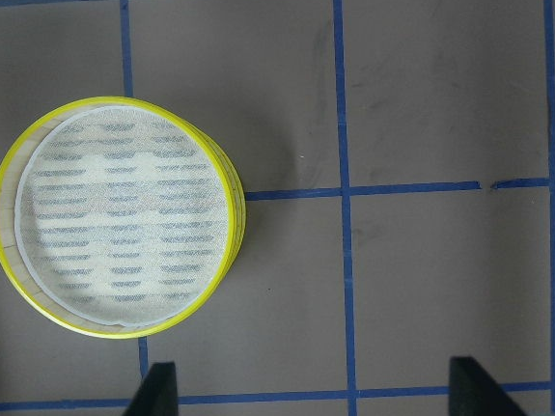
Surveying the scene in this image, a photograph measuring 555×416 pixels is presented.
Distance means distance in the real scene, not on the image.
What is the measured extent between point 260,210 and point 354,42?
218 millimetres

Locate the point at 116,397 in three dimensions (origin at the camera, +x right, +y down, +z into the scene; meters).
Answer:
(-0.192, 0.225, 0.534)

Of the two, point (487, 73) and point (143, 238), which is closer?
point (143, 238)

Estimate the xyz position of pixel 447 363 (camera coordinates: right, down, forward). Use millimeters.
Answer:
(198, 182, 522)

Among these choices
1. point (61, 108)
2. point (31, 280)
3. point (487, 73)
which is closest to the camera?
point (61, 108)

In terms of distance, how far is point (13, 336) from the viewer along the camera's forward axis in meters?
0.53

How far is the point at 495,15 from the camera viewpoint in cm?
49.2

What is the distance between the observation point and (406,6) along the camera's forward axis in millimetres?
494

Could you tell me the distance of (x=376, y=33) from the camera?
49.7 cm

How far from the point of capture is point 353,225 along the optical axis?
51.3 cm

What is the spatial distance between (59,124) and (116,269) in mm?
146

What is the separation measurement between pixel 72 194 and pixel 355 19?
0.35m

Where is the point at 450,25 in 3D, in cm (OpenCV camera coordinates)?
(19.3, -20.4, 49.4)

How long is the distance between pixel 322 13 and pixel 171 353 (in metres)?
0.43

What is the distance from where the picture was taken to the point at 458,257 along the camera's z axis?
20.19 inches

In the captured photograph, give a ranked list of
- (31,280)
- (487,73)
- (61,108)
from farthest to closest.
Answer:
(487,73)
(31,280)
(61,108)

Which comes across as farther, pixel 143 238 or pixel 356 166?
pixel 356 166

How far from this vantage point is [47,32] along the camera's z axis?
506 millimetres

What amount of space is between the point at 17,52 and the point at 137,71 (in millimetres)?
140

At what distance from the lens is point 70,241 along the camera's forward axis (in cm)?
43.3

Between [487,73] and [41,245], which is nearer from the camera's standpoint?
[41,245]

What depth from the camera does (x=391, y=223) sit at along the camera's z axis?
512 millimetres

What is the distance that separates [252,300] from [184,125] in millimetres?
230
